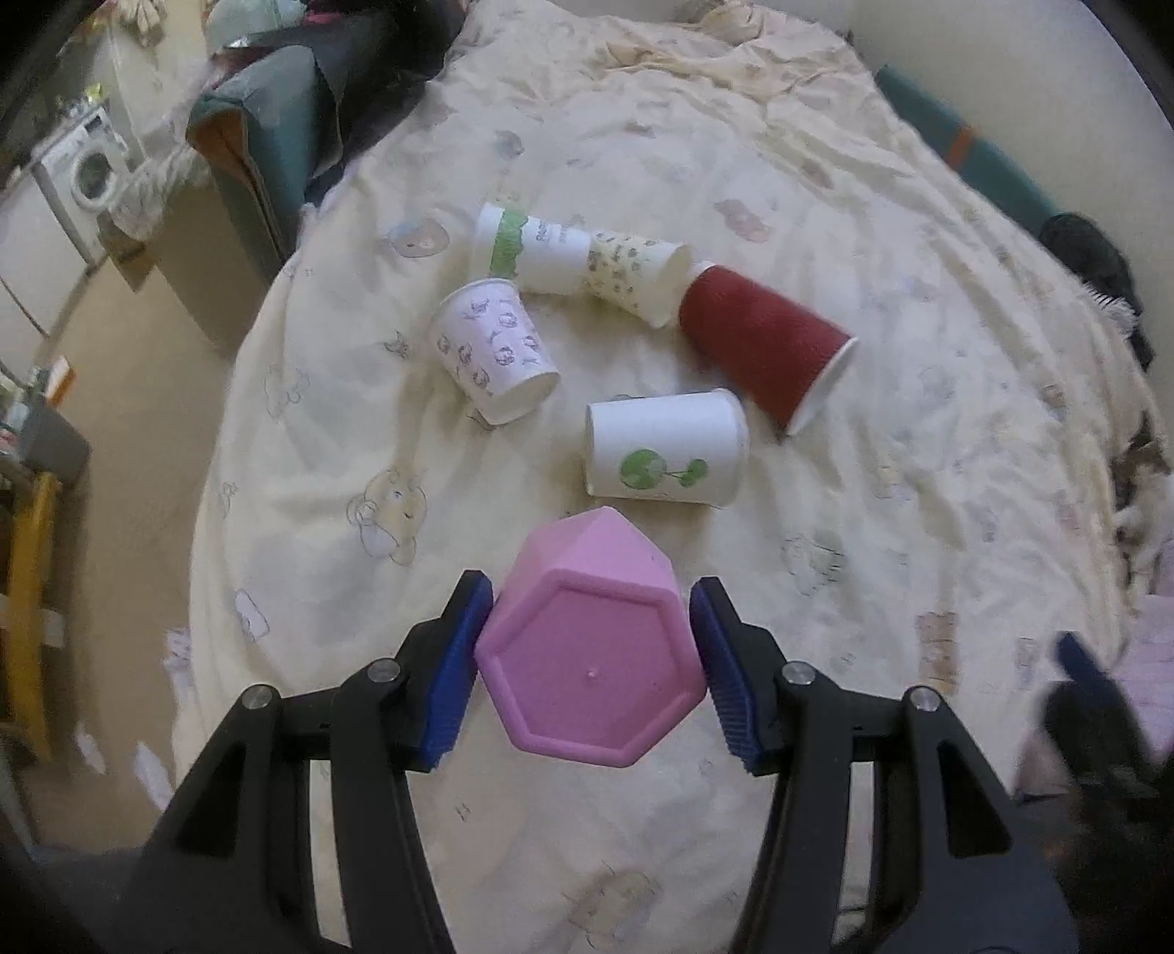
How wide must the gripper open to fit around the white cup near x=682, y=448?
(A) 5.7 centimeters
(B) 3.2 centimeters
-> A
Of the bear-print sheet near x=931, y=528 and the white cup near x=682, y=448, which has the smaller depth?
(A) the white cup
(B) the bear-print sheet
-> A
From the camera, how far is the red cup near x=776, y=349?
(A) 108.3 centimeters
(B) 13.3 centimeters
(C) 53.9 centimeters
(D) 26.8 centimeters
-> D
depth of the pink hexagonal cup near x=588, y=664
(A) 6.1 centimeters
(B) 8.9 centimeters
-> B
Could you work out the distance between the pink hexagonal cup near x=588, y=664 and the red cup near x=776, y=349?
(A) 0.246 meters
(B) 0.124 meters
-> A
